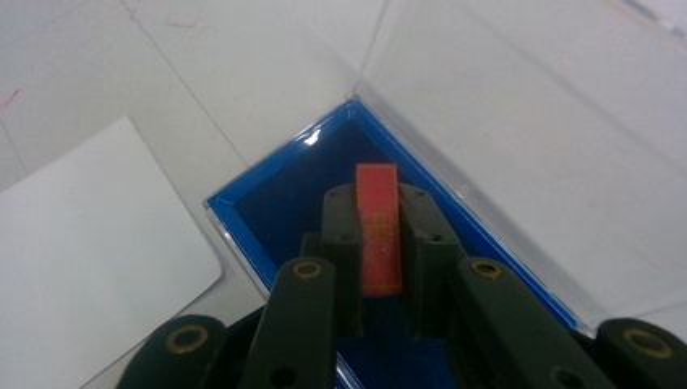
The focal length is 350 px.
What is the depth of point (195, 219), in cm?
16.6
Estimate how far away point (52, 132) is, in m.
0.187
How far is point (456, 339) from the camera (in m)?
0.072
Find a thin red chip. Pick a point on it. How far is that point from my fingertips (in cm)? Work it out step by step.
Where the fingertips would meet: pixel (370, 214), depth ~ 11.2 cm
Thin red chip: pixel (378, 229), depth ~ 9.1 cm
Forward = object depth - fingertip depth = 9.1 - 11.2 = -2.1 cm
Right of the fingertips ~ 0.0 cm
Down from the fingertips ~ 0.3 cm
Distance = sqrt(forward**2 + right**2 + down**2) = sqrt((-2.1)**2 + 0.0**2 + 0.3**2) = 2.1 cm
